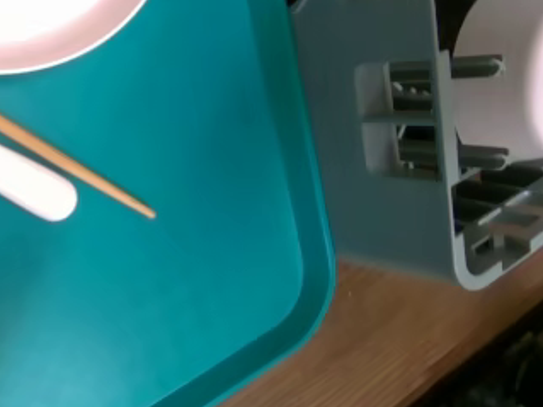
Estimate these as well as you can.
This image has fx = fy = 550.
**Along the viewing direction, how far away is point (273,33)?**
around 319 mm

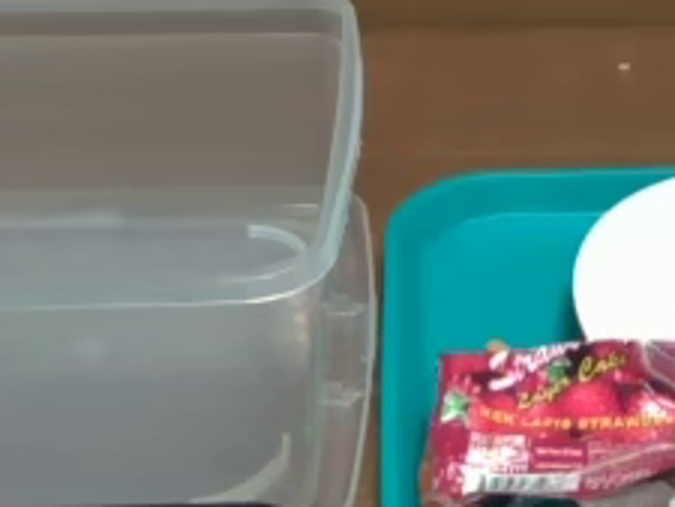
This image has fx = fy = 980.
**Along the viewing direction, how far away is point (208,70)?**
around 392 mm

